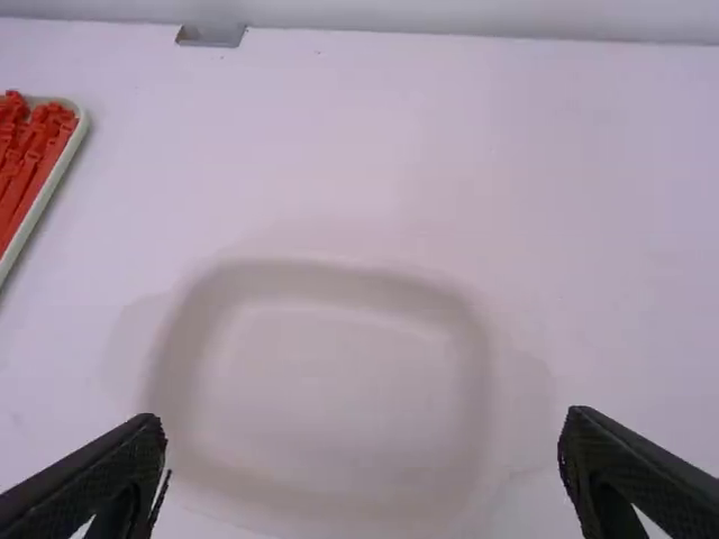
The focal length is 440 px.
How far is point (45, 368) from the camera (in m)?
0.278
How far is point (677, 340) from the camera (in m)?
0.269
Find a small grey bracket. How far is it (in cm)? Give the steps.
Location: (193, 34)
Edges: (176, 36), (243, 36)
Size in pixels = 243 − 176 = 67 px
True size ≈ 6.8 cm
Depth = focal length × true size ÷ size in pixels = 440 × 6.8 ÷ 67 = 44.7 cm
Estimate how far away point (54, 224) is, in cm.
32.9
